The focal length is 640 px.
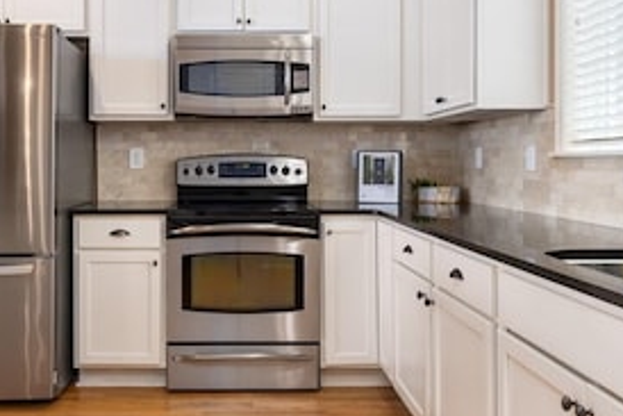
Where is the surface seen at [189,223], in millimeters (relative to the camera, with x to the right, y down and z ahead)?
(-640, 78, 3237)

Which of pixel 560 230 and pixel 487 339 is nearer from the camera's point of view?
pixel 487 339

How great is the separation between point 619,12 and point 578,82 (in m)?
0.33

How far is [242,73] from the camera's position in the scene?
350 centimetres

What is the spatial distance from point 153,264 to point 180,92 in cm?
96

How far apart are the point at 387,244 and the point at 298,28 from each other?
131 centimetres

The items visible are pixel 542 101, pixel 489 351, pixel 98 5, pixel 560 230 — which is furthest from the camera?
pixel 98 5

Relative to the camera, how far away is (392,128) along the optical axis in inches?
158

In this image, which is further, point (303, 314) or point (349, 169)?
point (349, 169)

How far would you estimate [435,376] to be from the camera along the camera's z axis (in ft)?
8.14

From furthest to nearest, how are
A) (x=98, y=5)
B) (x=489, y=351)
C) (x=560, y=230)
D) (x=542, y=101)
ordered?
(x=98, y=5)
(x=542, y=101)
(x=560, y=230)
(x=489, y=351)

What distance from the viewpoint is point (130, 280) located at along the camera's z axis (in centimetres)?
324

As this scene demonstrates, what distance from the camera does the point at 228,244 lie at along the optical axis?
3.26 m

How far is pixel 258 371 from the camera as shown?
10.9ft

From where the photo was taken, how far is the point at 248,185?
3760 millimetres

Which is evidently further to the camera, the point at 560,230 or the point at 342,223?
the point at 342,223

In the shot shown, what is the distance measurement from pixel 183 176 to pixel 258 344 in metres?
1.09

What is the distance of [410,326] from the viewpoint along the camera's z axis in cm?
288

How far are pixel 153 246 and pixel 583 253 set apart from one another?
6.78 feet

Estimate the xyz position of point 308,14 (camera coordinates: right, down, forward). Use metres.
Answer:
(-0.04, -1.10, 3.63)

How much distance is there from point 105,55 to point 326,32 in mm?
1258

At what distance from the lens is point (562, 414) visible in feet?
5.05

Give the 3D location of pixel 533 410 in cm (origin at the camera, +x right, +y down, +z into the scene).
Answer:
(52, 49, 169)
